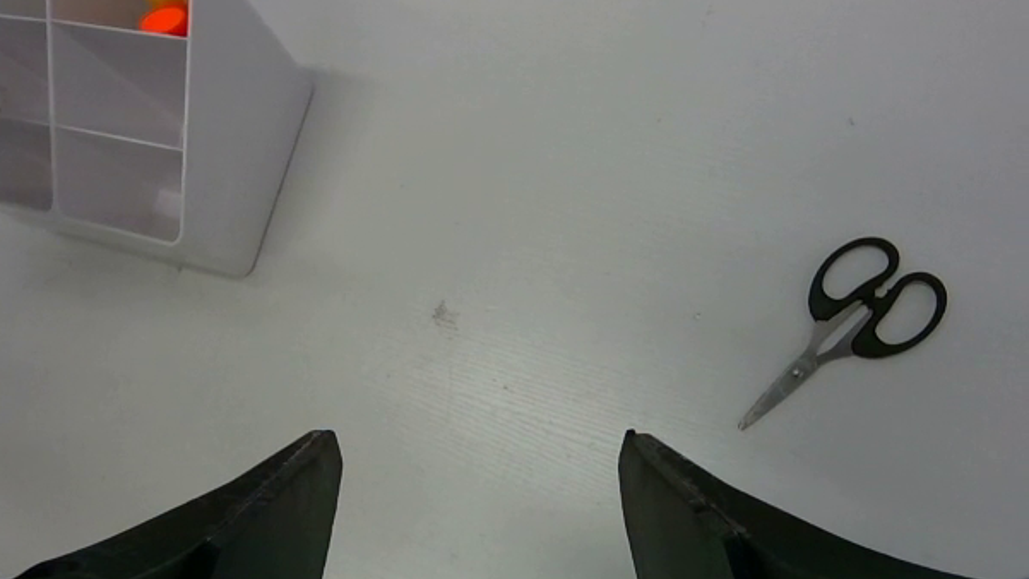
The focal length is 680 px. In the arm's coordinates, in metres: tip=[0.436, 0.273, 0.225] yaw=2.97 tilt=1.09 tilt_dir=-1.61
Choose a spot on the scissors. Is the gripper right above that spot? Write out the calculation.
Scissors: at (860, 341)
Where the gripper would land: (587, 479)
Gap right in the picture: about 0.137 m
Gap up in the picture: about 0.064 m
Picture right, in the arm's axes = (cos(yaw), sin(yaw)) = (cos(2.97), sin(2.97)) = (-0.985, 0.171)
Picture up, in the arm's axes = (-sin(yaw), cos(yaw)) = (-0.171, -0.985)
Move = gap right * picture right + gap up * picture up = 0.137 * (-0.985, 0.171) + 0.064 * (-0.171, -0.985) = (-0.146, -0.040) m
Goal = tip + move = (0.436, 0.273) + (-0.146, -0.040) = (0.290, 0.233) m
Length of the move = sqrt((-0.146)^2 + (-0.040)^2) = 0.151 m
Lined up (within 0.02 m)? 0.151 >= 0.02, so no
